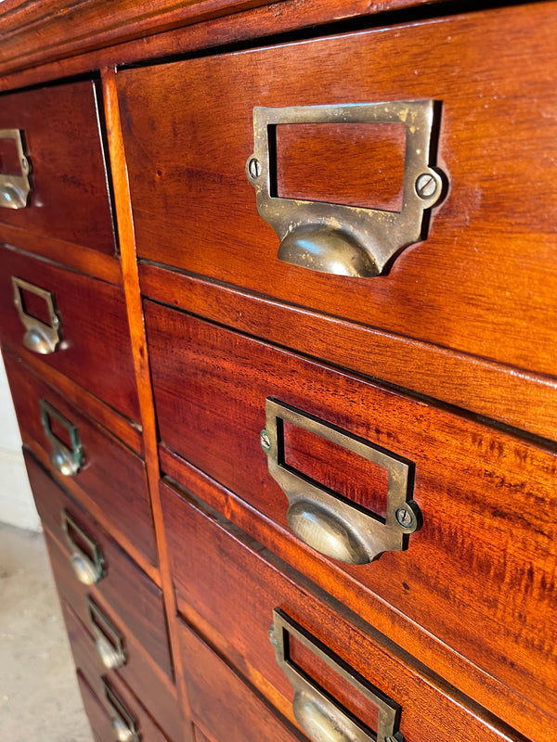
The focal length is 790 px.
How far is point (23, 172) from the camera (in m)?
0.448
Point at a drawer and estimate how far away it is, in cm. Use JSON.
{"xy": [99, 569], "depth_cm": 55.5}
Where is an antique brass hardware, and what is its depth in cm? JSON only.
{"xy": [344, 223], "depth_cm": 28.6}
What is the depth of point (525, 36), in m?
0.241
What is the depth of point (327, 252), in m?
0.286
